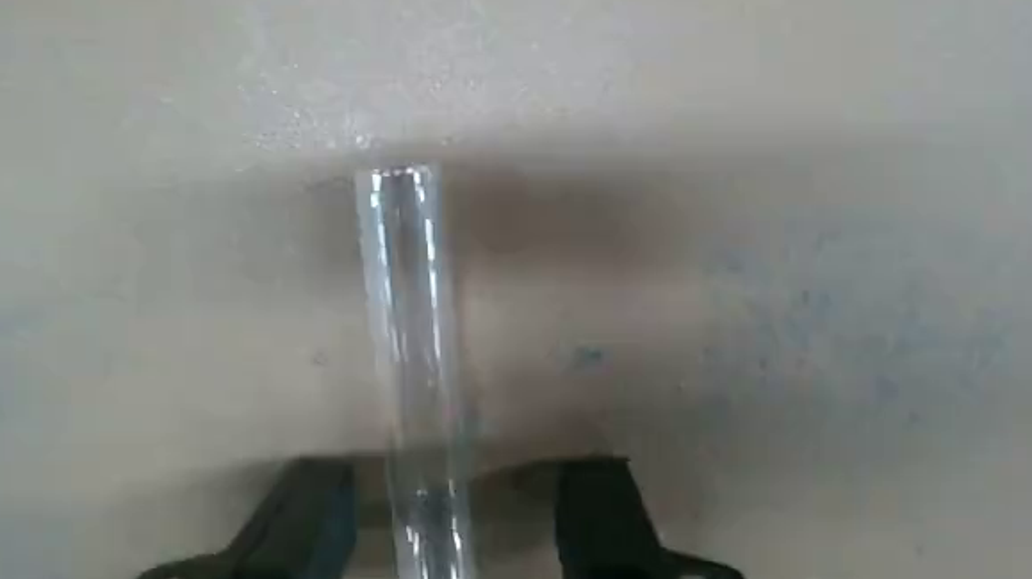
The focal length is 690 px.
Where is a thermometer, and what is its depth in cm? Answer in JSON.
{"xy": [416, 367], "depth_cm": 15.7}
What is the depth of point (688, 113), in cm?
15.0
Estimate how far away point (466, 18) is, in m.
0.15
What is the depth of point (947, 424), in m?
0.16
